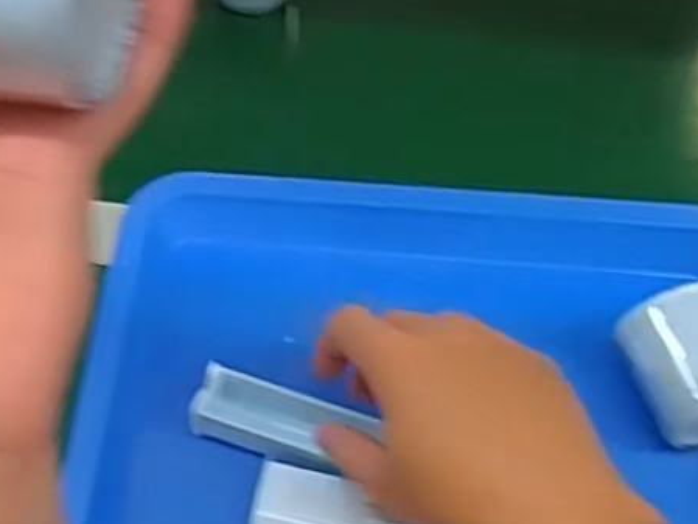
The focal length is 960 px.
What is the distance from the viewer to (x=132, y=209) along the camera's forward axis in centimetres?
48.4

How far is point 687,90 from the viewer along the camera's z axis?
33.72 inches

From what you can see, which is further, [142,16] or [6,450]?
[142,16]

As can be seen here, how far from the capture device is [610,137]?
893mm

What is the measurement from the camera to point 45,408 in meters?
0.209

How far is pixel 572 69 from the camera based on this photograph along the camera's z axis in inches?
35.23

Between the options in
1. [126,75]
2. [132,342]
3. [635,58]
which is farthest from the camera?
[635,58]

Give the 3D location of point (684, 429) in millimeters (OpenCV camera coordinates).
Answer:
(144, 73, 442)

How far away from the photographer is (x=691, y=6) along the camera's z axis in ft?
2.744

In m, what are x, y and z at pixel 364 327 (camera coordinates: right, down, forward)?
(0.005, 0.027, 0.395)

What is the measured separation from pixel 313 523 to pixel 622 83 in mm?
591

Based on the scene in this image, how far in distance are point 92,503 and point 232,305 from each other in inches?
4.96

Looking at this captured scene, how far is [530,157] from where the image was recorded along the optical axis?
924 mm

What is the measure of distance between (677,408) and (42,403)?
31.6 centimetres

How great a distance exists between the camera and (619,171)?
2.945ft

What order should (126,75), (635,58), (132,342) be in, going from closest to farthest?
1. (126,75)
2. (132,342)
3. (635,58)

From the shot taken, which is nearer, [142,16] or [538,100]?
[142,16]

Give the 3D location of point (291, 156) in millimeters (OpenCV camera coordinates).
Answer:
(-60, -107, 968)

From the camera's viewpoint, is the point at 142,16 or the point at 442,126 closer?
the point at 142,16

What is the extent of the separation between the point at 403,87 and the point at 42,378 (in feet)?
2.528

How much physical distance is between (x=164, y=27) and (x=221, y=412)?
0.228 meters

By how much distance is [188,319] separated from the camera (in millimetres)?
478

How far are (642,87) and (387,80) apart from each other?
0.229 metres
